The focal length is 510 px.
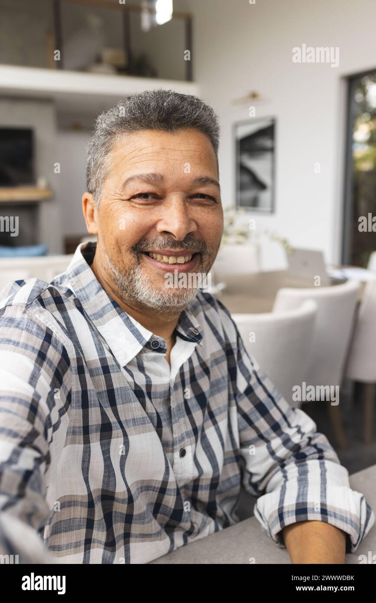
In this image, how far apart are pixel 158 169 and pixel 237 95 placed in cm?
633

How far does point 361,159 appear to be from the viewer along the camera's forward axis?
5.12 metres

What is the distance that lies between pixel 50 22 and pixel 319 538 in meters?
8.74

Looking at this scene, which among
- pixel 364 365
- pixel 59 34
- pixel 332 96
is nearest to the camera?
pixel 364 365

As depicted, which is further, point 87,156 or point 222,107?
point 222,107

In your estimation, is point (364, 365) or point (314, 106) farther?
point (314, 106)

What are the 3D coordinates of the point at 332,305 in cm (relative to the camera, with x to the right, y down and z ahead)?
(67, 2, 235)

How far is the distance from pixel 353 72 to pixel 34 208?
15.5ft

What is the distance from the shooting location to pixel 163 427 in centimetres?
87

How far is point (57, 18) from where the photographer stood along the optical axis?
6.24 meters

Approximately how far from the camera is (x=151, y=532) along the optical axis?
2.82 feet

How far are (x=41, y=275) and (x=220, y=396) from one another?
103 inches

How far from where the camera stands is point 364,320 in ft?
8.87

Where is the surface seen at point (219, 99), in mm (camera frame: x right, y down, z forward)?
(427, -2759, 6965)

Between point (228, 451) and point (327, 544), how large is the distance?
0.28m

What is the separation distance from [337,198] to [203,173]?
4.82m

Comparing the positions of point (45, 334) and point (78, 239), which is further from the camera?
point (78, 239)

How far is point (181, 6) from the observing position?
7.30 meters

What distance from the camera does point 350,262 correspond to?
5.38 m

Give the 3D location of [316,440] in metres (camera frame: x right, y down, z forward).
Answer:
(0.26, 0.28, 1.04)

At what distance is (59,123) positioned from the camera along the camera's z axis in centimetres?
854

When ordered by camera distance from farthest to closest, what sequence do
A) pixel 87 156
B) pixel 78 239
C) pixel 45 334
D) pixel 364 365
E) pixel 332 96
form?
pixel 78 239
pixel 332 96
pixel 364 365
pixel 87 156
pixel 45 334
